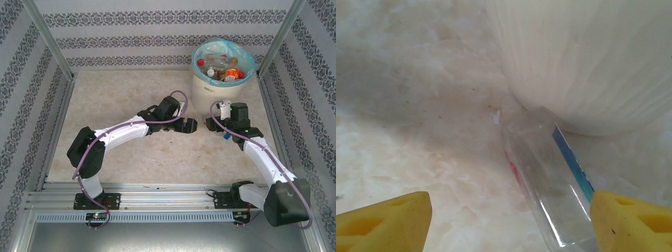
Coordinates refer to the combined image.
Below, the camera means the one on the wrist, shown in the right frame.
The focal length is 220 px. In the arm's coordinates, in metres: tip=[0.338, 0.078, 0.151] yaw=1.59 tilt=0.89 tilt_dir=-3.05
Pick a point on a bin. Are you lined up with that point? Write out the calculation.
Bin: at (595, 53)
Spot straight below the gripper: (522, 213)
Error right in the image ≈ 0.045 m
Error up in the image ≈ 0.073 m
Image right, in the arm's axes = (cos(yaw), sin(yaw)) = (cos(1.59), sin(1.59)) = (-0.019, 1.000)
Image up, in the arm's axes = (-sin(yaw), cos(yaw)) = (-1.000, -0.019)
Move = error right · image right + error up · image up = 0.045 · (-0.019, 1.000) + 0.073 · (-1.000, -0.019) = (-0.074, 0.044) m
Target = tip + move = (0.338, 0.078) + (-0.074, 0.044) = (0.264, 0.122) m
Length of the move = √((-0.074)² + 0.044²) = 0.086 m
Lined up (within 0.02 m)? 0.086 ≥ 0.02, so no
